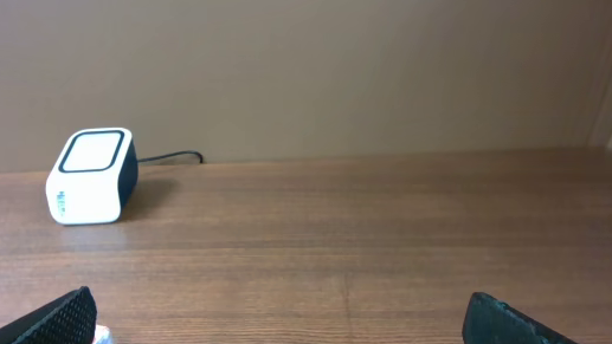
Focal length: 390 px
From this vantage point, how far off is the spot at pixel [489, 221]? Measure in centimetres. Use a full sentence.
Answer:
Measured from the camera, the spot at pixel [489, 221] is 46.5cm away.
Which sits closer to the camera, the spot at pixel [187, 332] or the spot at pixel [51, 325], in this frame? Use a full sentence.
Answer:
Depth-wise, of the spot at pixel [187, 332] and the spot at pixel [51, 325], the nearer is the spot at pixel [51, 325].
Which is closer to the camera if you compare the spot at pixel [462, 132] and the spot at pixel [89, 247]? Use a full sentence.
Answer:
When the spot at pixel [462, 132] and the spot at pixel [89, 247] are compared by distance to the camera, the closer is the spot at pixel [89, 247].
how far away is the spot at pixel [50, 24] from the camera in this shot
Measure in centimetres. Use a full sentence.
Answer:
Measured from the camera, the spot at pixel [50, 24] is 51.8cm away.
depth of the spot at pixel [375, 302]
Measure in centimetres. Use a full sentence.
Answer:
The camera sees the spot at pixel [375, 302] at a depth of 34.8cm.
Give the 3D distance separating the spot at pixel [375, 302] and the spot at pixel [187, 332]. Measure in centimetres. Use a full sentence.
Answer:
The actual distance between the spot at pixel [375, 302] and the spot at pixel [187, 332] is close to 16.5cm.
